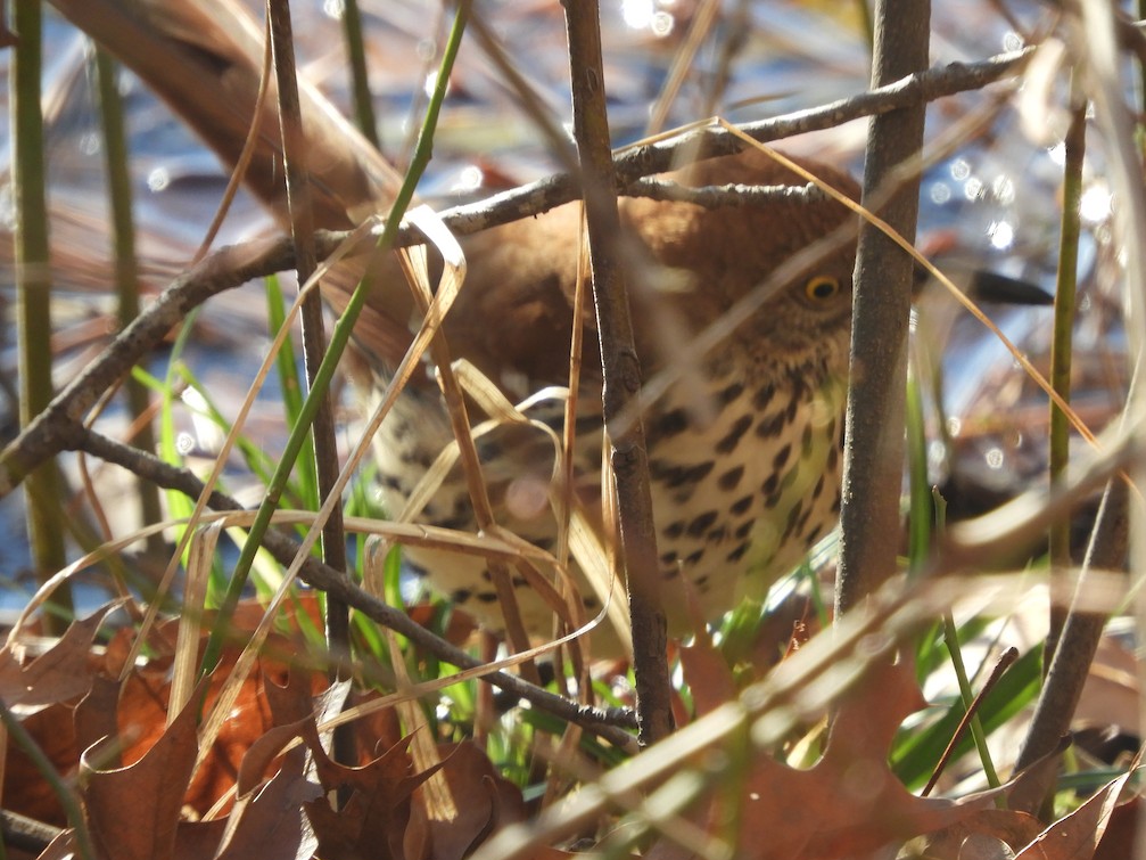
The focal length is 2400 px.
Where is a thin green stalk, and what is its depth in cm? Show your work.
Pixel: (332, 351)
Opposite edges: (206, 669), (463, 13)
Size in the image = √((463 - 206)² + (669 - 13)²) = 705 px
Physical size ≈ 12.7 cm
Depth = focal length × physical size / size in the image = 2400 × 12.7 / 705 = 43.2 cm
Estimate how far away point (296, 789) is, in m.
0.46
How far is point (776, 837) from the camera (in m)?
0.41
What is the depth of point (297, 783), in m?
0.46
